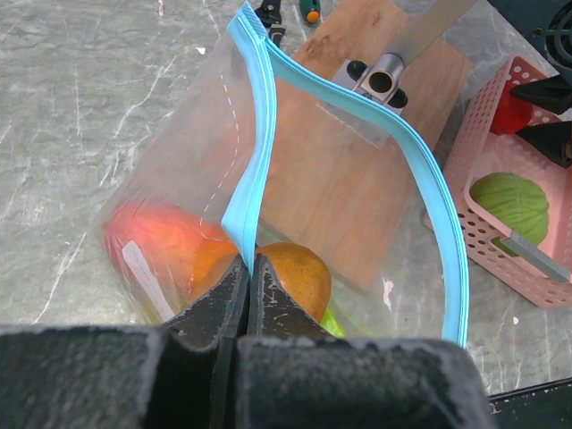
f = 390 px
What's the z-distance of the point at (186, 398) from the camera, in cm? 4.5 cm
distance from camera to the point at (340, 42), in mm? 533 mm
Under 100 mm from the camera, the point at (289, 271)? no
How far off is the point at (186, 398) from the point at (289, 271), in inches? 7.4 in
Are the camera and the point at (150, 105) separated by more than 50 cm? no
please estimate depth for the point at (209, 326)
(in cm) 7.9 cm
